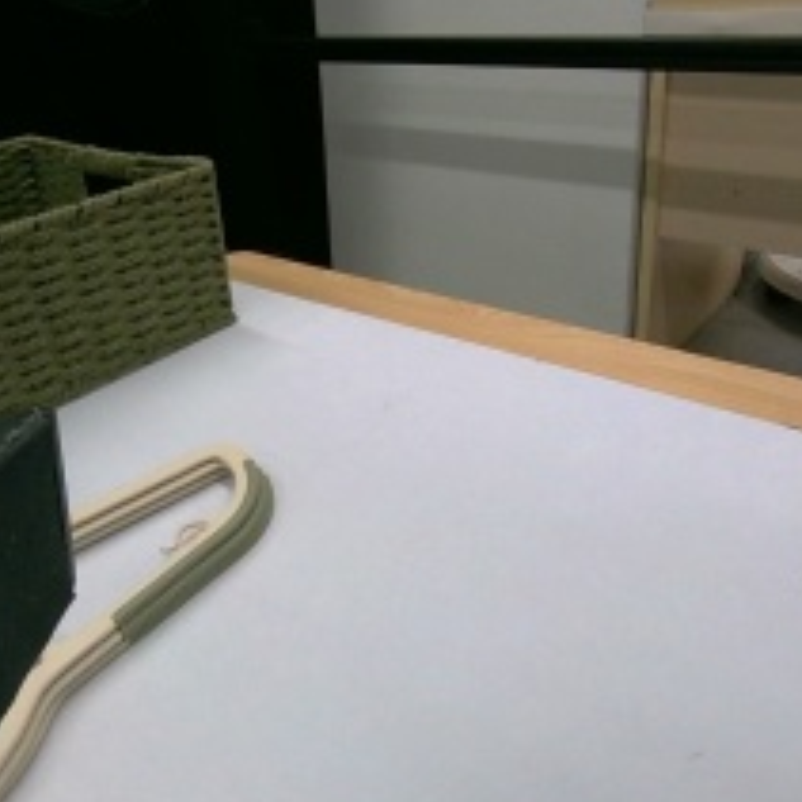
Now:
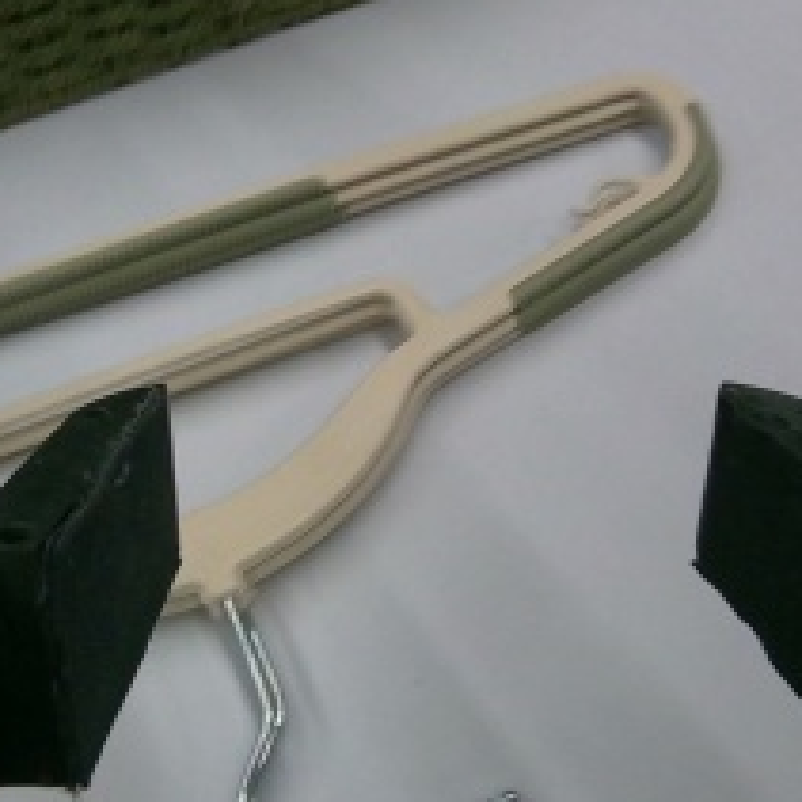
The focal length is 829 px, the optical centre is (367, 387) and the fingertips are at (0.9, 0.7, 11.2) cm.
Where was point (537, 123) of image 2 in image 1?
[146, 491]
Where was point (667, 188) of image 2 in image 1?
[226, 520]
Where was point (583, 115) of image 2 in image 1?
[180, 479]
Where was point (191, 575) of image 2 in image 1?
out of view
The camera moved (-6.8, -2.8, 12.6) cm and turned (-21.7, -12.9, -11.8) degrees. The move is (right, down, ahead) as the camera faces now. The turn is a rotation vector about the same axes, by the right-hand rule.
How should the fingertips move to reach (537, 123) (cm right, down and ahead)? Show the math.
Match in image 1: (146, 491)
Lens distortion: small
With the camera's turn undone = (146, 491) rotated by (21.7, 12.9, 11.8) degrees = (351, 146)
Shift in x = 351 - 537 = -186 px
Pixels from centre = 351 - 367 = -16 px
Depth = (focal length * move right - pixels from centre * move ahead) / shift = (829 * (-6.8) - (-16) * 12.6) / (-186) = (-5637.2 - (-201.6)) / (-186) = -5435.6 / (-186) = 29.2 cm
Right of the camera = (x - centre x) * depth / focal length = (537 - 367) * 29.2 / 829 = 6.0 cm
Down from the camera = (y - centre y) * depth / focal length = (123 - 387) * 29.2 / 829 = -9.3 cm
Offset = (right, down, depth) - fingertips = (6.0, -9.3, 29.2) - (0.9, 0.7, 11.2) = (5.1, -10.0, 18.0) cm
Between the fingers? no
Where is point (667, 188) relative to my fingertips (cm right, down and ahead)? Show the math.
Match in image 1: (226, 520)
Lens distortion: small
With the camera's turn undone = (226, 520) rotated by (21.7, 12.9, 11.8) degrees = (423, 191)
Shift in x = 423 - 667 = -244 px
Pixels from centre = 423 - 367 = 56 px
Depth = (focal length * move right - pixels from centre * move ahead) / shift = (829 * (-6.8) - 56 * 12.6) / (-244) = (-5637.2 - 705.6) / (-244) = -6342.8 / (-244) = 26.0 cm
Right of the camera = (x - centre x) * depth / focal length = (667 - 367) * 26.0 / 829 = 9.4 cm
Down from the camera = (y - centre y) * depth / focal length = (188 - 387) * 26.0 / 829 = -6.2 cm
Offset = (right, down, depth) - fingertips = (9.4, -6.2, 26.0) - (0.9, 0.7, 11.2) = (8.5, -6.9, 14.8) cm
Between the fingers? no
